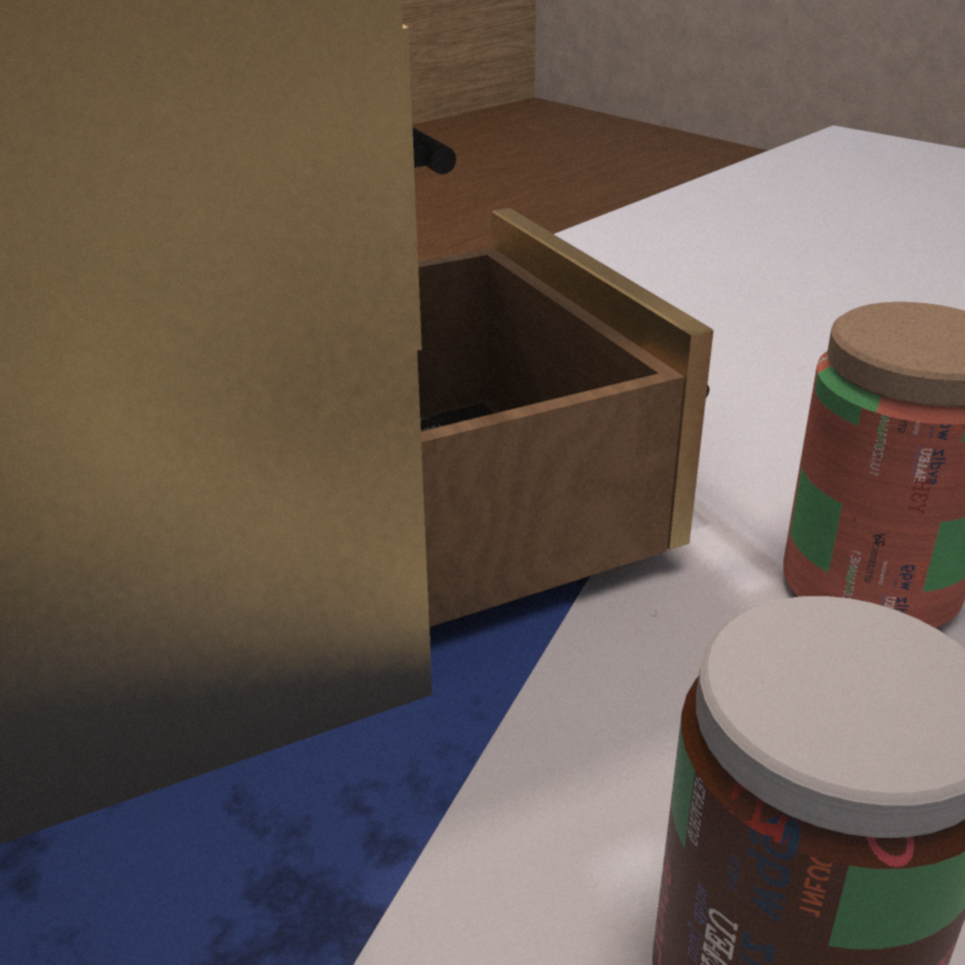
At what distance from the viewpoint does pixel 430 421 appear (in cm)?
58.3

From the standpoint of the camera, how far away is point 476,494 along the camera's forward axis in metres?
0.460

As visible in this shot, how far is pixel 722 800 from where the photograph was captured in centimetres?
27.4

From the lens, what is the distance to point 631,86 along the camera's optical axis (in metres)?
4.139

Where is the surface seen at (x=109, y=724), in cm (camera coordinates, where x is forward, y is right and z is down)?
(40.0, -13.8, 9.0)

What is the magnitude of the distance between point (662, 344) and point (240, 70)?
242 mm

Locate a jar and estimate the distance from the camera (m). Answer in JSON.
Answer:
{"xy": [885, 464], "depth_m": 0.453}

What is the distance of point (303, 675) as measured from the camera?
432 millimetres

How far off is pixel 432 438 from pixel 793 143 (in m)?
0.959

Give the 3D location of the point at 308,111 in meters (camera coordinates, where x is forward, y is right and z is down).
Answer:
(0.326, -0.053, -0.112)

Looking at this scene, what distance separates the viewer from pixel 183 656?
0.401 m

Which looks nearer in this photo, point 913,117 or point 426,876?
point 426,876

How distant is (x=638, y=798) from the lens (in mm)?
421

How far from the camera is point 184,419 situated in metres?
0.356

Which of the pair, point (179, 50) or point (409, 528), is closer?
point (179, 50)

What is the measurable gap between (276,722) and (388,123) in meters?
0.238

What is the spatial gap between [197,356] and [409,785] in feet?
0.621

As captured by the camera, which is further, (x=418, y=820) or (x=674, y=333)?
(x=674, y=333)
